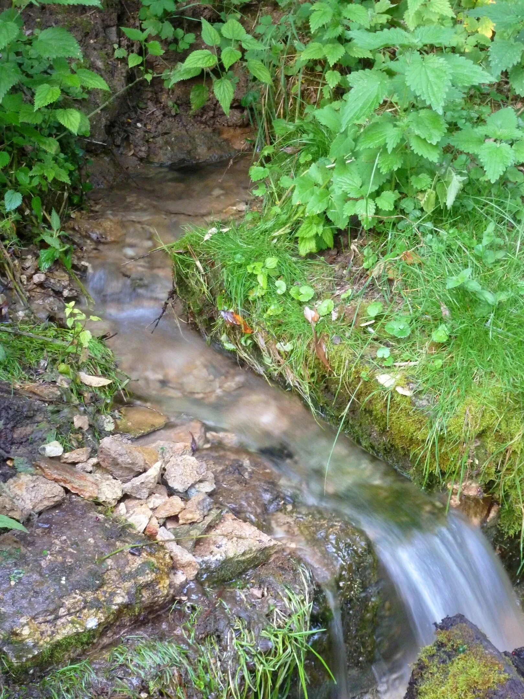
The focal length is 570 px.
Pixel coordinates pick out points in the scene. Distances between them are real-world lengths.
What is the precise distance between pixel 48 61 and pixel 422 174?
2186 mm

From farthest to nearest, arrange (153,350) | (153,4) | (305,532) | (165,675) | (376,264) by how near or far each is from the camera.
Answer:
(153,4), (153,350), (376,264), (305,532), (165,675)

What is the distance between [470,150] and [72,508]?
234cm

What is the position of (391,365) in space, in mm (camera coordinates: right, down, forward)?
(628, 79, 2736)

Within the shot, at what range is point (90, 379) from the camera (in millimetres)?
2953

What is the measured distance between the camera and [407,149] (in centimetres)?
273

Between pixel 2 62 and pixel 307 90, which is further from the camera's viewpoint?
pixel 307 90

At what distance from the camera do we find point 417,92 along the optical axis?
7.45ft

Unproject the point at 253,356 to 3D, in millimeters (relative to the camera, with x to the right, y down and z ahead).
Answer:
(-48, 43, 3307)

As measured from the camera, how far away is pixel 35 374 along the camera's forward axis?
289cm

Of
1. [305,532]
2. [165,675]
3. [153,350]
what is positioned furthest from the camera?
[153,350]

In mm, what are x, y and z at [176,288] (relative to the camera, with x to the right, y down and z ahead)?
(-555, -397, 3686)

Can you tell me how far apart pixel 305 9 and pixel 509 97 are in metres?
1.33

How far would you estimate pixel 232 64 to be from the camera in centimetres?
422

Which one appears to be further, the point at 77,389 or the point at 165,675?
the point at 77,389

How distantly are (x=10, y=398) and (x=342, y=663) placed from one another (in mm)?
1849

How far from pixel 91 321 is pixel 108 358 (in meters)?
0.53

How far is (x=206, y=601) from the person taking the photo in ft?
6.88

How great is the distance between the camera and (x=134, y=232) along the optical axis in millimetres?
4113

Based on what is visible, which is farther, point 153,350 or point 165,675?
point 153,350

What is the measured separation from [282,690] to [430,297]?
5.99ft

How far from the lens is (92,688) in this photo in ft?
5.83

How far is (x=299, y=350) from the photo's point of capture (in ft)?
9.73
